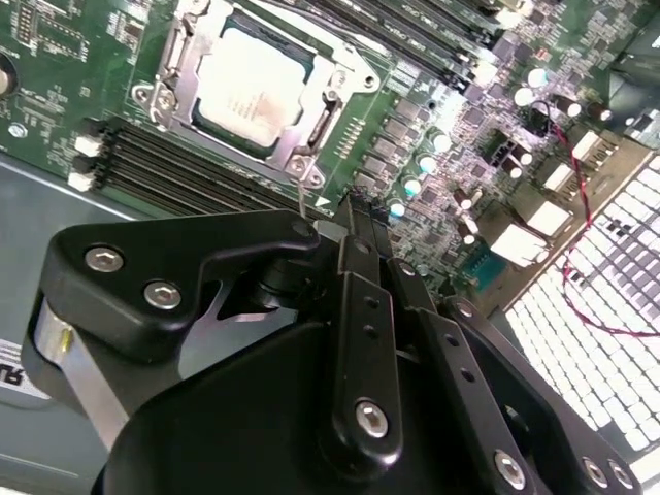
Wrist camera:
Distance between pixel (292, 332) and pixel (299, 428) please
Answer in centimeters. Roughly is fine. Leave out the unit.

2

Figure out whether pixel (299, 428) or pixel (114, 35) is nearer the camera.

pixel (299, 428)

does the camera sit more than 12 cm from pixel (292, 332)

No

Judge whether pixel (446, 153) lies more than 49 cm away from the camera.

No

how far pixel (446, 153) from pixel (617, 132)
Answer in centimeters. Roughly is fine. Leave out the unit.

8

